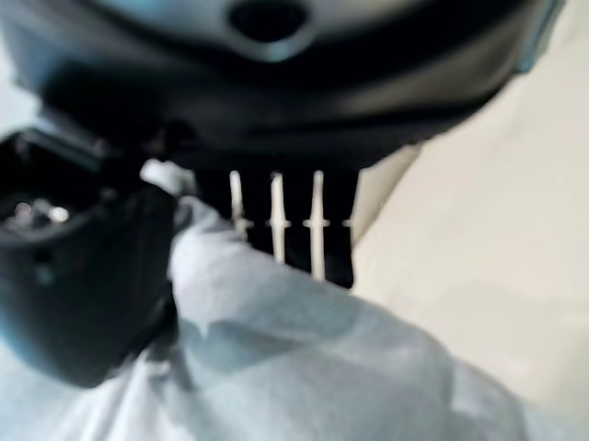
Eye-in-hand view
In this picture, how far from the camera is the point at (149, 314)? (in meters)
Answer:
0.089 m
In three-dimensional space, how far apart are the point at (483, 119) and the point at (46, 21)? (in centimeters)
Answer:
67.2 cm
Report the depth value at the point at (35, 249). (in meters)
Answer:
0.056 m
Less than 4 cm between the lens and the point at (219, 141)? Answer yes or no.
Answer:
no
